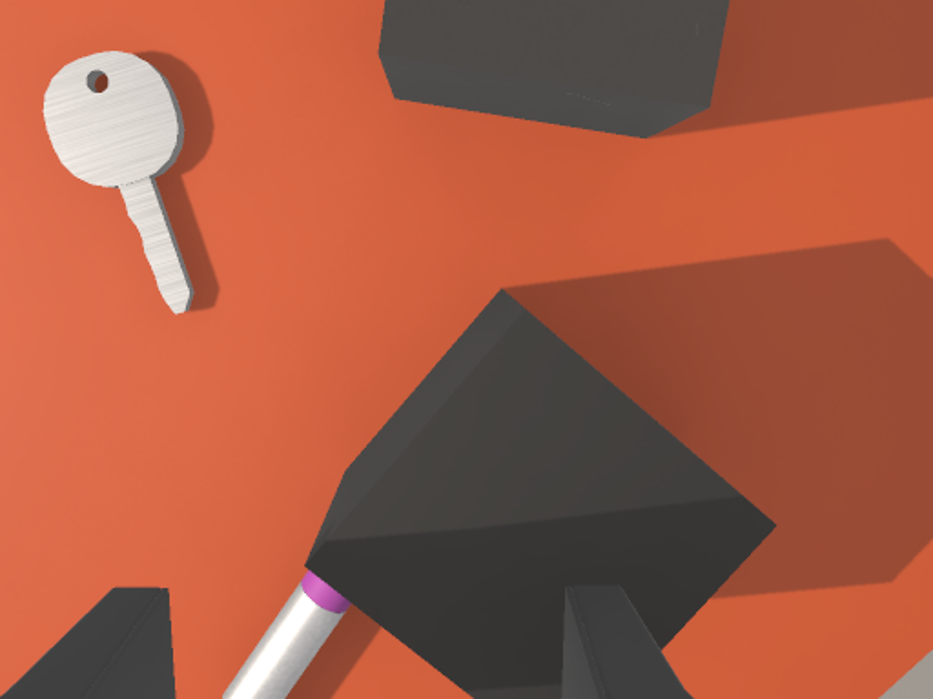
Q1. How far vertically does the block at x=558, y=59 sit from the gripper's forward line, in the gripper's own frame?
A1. up: 8.0 cm

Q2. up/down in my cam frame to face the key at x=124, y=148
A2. up

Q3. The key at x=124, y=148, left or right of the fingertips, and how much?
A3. left: 4.8 cm

